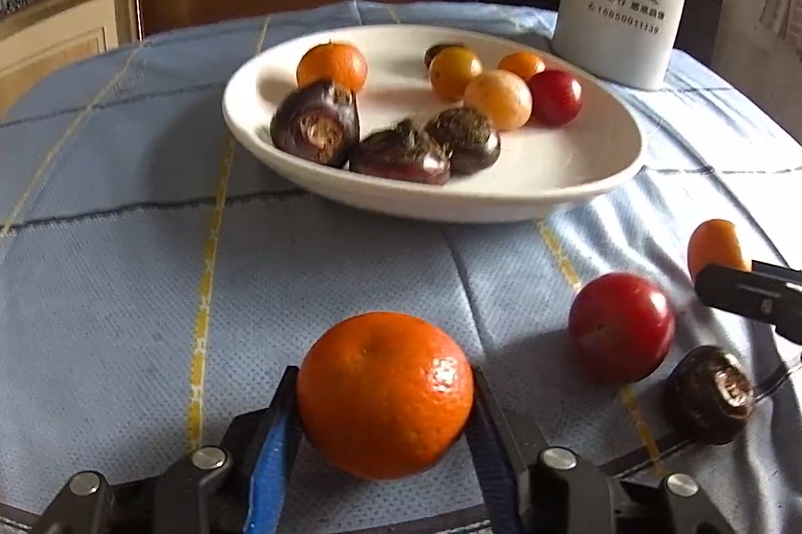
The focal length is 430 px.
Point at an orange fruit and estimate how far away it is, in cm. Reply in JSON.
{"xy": [382, 387], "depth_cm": 9.2}
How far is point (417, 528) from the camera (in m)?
0.110
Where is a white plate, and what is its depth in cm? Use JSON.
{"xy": [544, 171], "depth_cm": 22.3}
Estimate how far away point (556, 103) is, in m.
0.244
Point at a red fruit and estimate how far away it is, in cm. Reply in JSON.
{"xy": [621, 318], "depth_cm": 12.9}
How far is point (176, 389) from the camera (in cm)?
13.8
